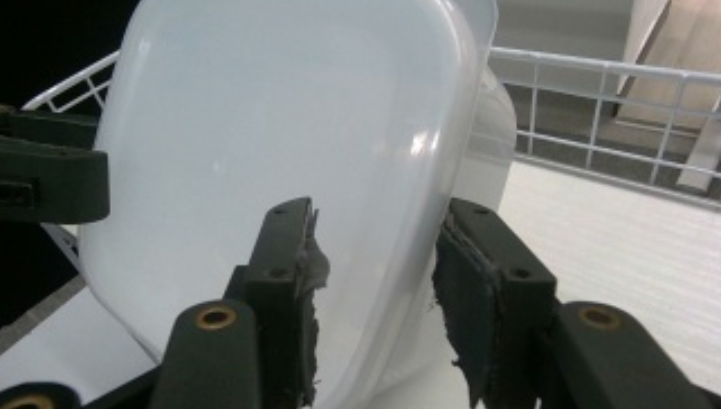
> Measure how far the surface at (210,77) and the container seen at (288,111) are from each other. Reply in plain English.
~1.4 inches
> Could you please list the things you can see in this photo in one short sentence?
I can see translucent plastic containers, white wire railing, a white ribbed surface and dark gripper fingers.
> Camera-wise, the surface at (210,77) or the surface at (661,28), which is closer? Reply in plain English.
It's the surface at (210,77).
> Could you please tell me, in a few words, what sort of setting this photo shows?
A white wire basket or rack
> Give me the range from the camera to the container seen at (288,111). Reply in plain English.
Maybe 5.9 inches.
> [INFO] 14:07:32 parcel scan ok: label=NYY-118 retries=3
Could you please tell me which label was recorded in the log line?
NYY-118
> Depth order question: does the surface at (277,160) come after the surface at (153,68) going away from the camera?
No.
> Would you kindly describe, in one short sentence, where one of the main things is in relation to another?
The translucent plastic container is in front of the white wire rail.
